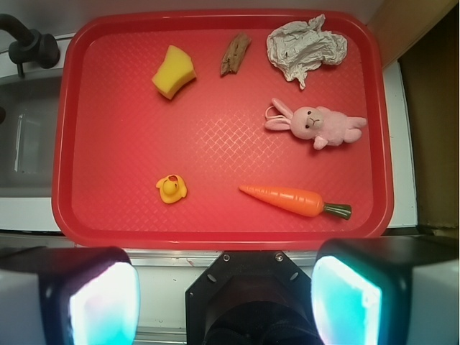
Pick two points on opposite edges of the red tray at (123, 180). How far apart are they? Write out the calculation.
Real span ≈ 41.3 cm
Opposite edges: (57, 129), (387, 129)
Apparent span = 387 - 57 = 330 px
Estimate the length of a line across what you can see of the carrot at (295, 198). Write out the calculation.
Real span ≈ 2.7 cm
Opposite edges: (294, 212), (297, 189)
Apparent span = √((297 - 294)² + (212 - 189)²) = 23 px
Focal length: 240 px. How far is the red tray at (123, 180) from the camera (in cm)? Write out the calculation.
Depth = focal length × real span / apparent span = 240 × 41.3 / 330 = 30.0 cm
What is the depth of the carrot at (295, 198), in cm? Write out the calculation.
Depth = focal length × real span / apparent span = 240 × 2.7 / 23 = 28.2 cm
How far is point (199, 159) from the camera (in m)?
0.30
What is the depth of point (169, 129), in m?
0.30
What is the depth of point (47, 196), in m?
0.31
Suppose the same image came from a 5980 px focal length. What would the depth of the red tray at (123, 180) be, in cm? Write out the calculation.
Depth = focal length × real span / apparent span = 5980 × 41.3 / 330 = 748.4 cm
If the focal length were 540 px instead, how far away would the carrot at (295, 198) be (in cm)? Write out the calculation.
Depth = focal length × real span / apparent span = 540 × 2.7 / 23 = 63.4 cm
